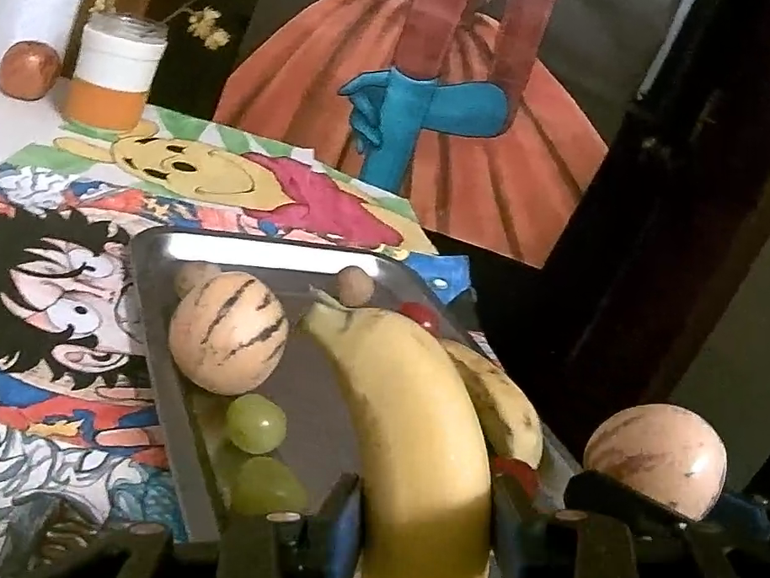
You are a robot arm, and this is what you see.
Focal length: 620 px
(1) To make space for a caption beside the yellow banana, away from the striped round melon, should the image be padded on the left or right edge?
Solution: Right
(2) Trading the positions of the small orange-brown fruit seen at x=29, y=68 and the yellow banana, which of them, the yellow banana or the small orange-brown fruit seen at x=29, y=68, moves to the right?
Solution: The small orange-brown fruit
(3) If you cut the picture in two and binned the half without the part of the metal tray seen at x=168, y=345, which half, right or left, did you bin?
Solution: Right
(4) Sliding a ruler held flat across the picture from its top edge downward, which of the yellow banana or the striped round melon does the ruler reach first?
Solution: The striped round melon
(5) Does the striped round melon fail to be farther from the camera than the yellow banana?
Solution: No
(6) After exchanging the positions of the small orange-brown fruit seen at x=29, y=68 and the yellow banana, would the camera see the yellow banana as the nearer of the two?
Solution: No
